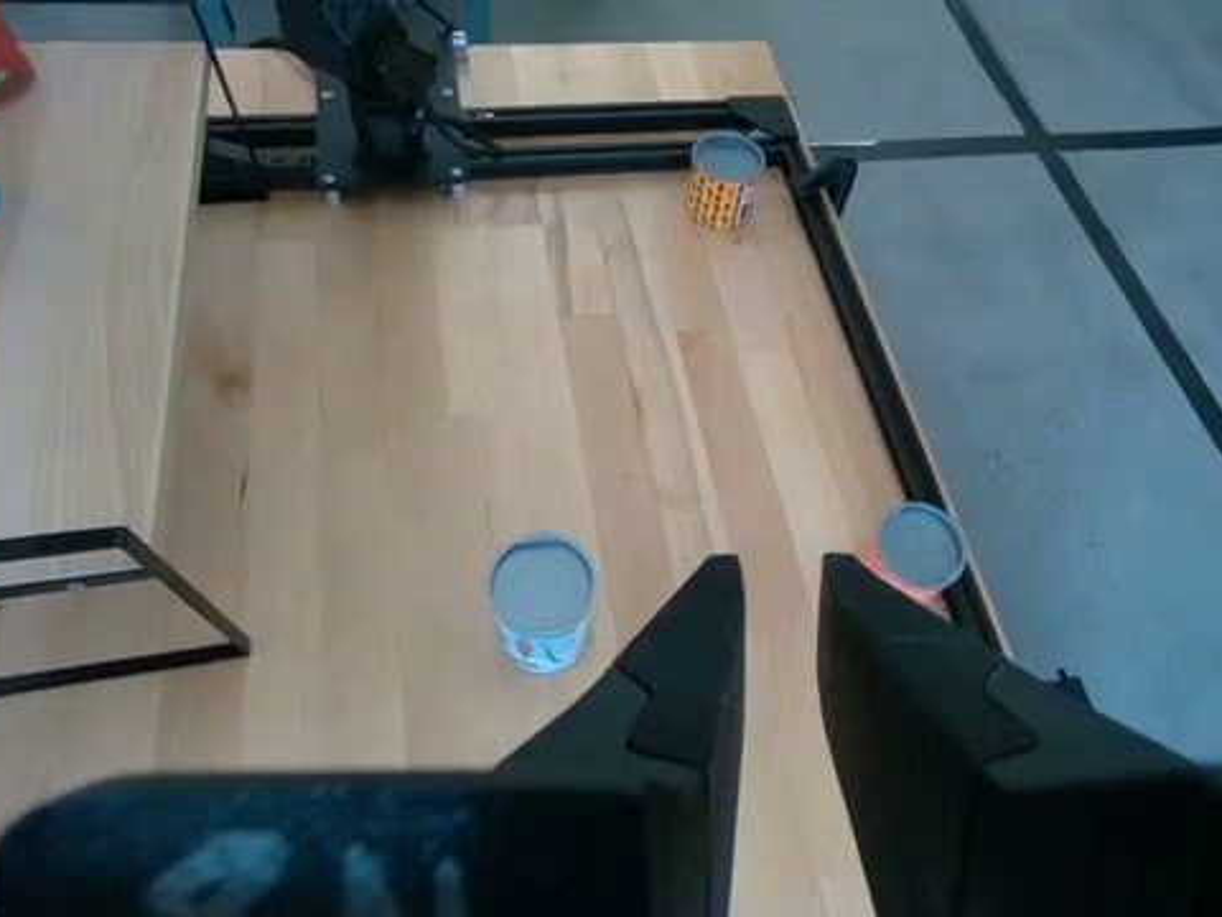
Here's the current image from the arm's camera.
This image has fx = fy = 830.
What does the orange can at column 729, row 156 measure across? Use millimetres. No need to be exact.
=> Just about 56 mm.
